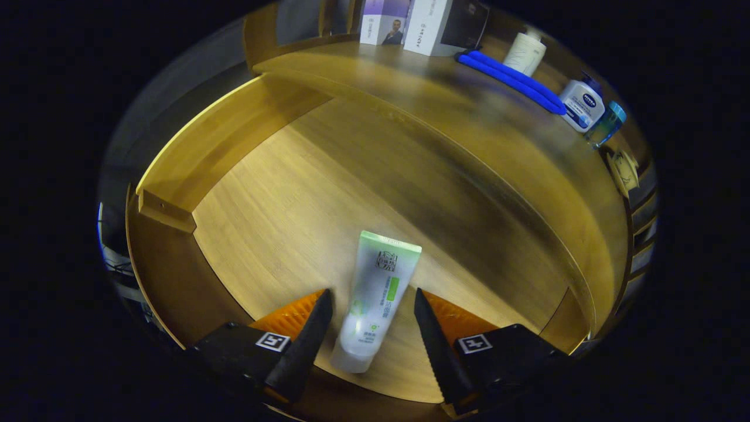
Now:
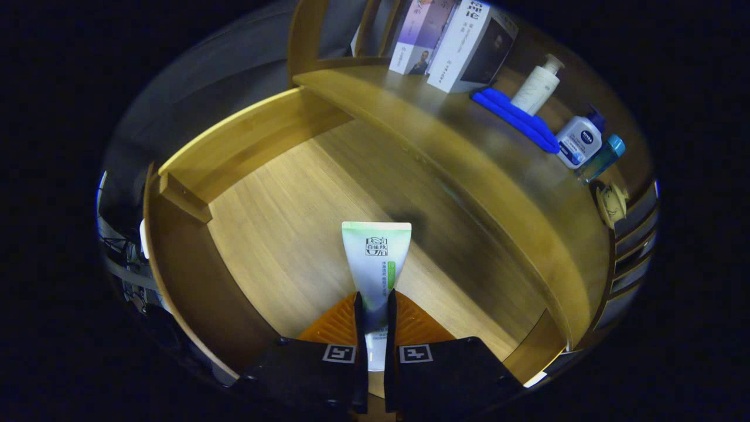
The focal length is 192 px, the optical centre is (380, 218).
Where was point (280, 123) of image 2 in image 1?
[249, 115]
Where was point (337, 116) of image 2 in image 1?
[311, 99]
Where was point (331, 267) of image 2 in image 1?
[321, 264]
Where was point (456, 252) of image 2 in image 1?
[465, 234]
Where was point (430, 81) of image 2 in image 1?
[407, 46]
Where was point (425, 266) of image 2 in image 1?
[433, 256]
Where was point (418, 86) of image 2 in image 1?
[396, 54]
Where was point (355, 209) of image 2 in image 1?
[339, 193]
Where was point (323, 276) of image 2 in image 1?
[312, 275]
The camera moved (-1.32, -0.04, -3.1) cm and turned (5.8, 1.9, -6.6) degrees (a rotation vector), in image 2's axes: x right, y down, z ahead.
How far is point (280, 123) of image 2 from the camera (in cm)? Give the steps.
In image 1: (249, 115)
Lens distortion: too large to triangulate
Estimated depth ≈ 18.4 cm
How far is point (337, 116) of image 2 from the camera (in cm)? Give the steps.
In image 1: (311, 99)
Lens distortion: too large to triangulate
Estimated depth ≈ 23.0 cm
